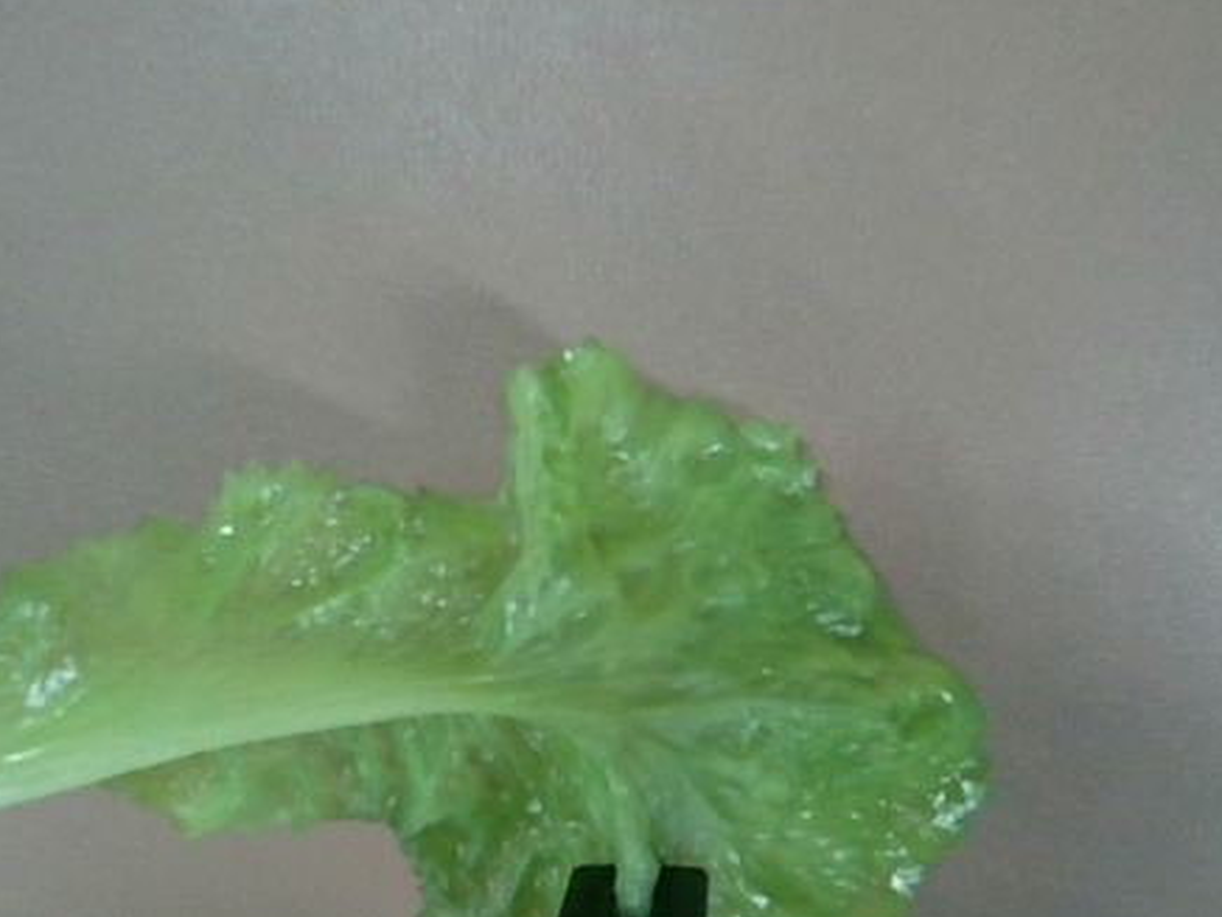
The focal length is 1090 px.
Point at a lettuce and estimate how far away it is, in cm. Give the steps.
Pixel: (634, 660)
Edge pixels: (46, 560), (979, 753)
Size in the image = √((979 - 46)² + (753 - 560)²) = 953 px
Real size ≈ 14.2 cm
Depth = focal length · real size / size in the image = 1090 · 14.2 / 953 = 16.2 cm
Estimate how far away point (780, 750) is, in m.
0.163
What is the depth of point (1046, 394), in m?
0.197
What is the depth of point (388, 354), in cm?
19.7
